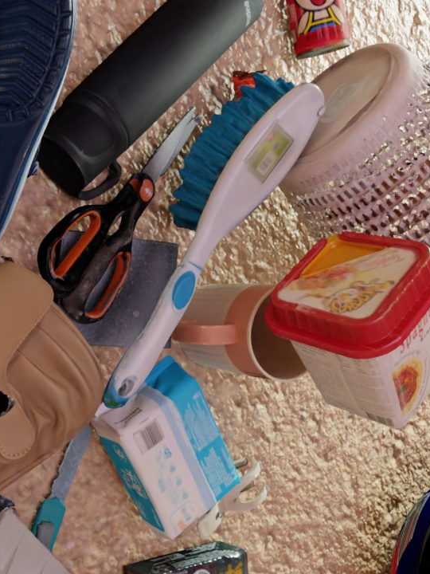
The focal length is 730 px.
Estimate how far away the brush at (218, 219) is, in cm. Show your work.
Edges: (320, 88), (98, 409)
Real size parallel to the image plane ≈ 32.4 cm
Size in the image = √((320 - 98)² + (409 - 88)²) = 390 px
Distance = focal length · real size / size in the image = 730 · 32.4 / 390 = 60.6 cm
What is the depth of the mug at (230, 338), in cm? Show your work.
Edges: (173, 342), (291, 343)
Real size parallel to the image plane ≈ 10.3 cm
Size in the image = √((291 - 173)² + (343 - 342)²) = 118 px
Distance = focal length · real size / size in the image = 730 · 10.3 / 118 = 63.7 cm
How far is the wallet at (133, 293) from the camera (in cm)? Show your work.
Edges: (61, 252), (178, 252)
Real size parallel to the image plane ≈ 10.1 cm
Size in the image = 178 - 61 = 117 px
Distance = focal length · real size / size in the image = 730 · 10.1 / 117 = 63.0 cm
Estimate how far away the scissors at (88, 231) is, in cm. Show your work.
Edges: (194, 108), (69, 315)
Real size parallel to the image plane ≈ 19.8 cm
Size in the image = √((194 - 69)² + (315 - 108)²) = 242 px
Distance = focal length · real size / size in the image = 730 · 19.8 / 242 = 59.7 cm
